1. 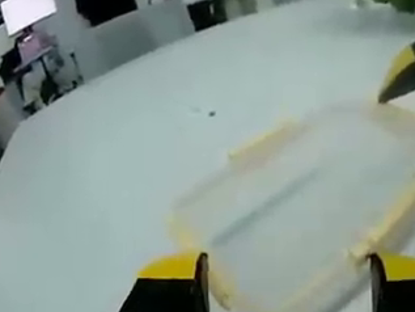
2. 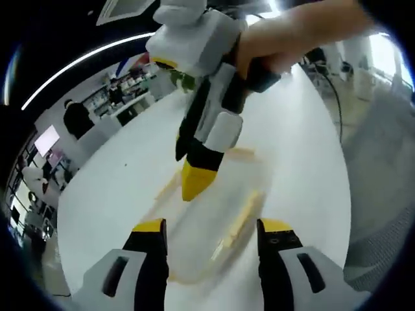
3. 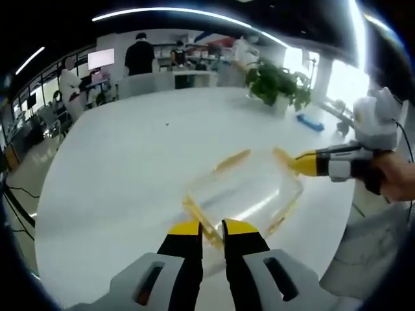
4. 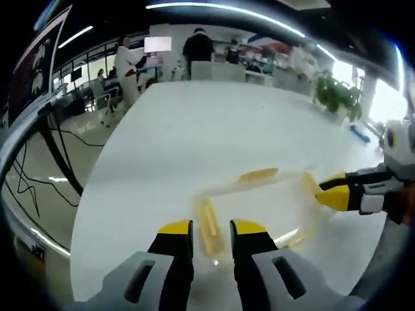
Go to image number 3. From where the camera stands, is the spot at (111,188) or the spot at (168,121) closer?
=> It looks like the spot at (111,188) is nearer.
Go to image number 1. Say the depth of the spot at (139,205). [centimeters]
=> Around 30.4cm.
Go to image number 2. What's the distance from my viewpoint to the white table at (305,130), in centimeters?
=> 27.8cm, roughly.
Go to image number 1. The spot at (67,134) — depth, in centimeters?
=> The depth is 56.2cm.
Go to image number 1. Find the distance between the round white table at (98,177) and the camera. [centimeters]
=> It's about 37.8cm away.
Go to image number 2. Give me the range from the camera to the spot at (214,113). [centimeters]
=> The camera is 9.7cm from the spot at (214,113).
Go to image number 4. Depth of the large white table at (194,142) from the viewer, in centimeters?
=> I'd estimate 27.0cm.
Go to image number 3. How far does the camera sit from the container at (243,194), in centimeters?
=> Roughly 23.7cm from the viewpoint.
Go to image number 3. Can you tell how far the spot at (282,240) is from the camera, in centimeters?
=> I'd estimate 17.4cm.
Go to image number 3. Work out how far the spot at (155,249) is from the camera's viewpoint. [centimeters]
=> About 15.5cm.
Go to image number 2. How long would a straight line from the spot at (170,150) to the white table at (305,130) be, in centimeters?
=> Looks like 36.8cm.
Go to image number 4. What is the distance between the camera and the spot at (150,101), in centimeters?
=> Roughly 49.2cm.
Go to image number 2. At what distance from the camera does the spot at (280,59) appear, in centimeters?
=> Looks like 9.1cm.
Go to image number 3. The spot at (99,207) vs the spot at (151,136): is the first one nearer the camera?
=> Yes.
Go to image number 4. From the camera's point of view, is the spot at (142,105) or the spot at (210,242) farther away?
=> I think the spot at (142,105).
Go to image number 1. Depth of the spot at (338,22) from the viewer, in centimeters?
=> Around 63.0cm.
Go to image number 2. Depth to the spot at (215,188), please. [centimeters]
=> The depth is 24.2cm.
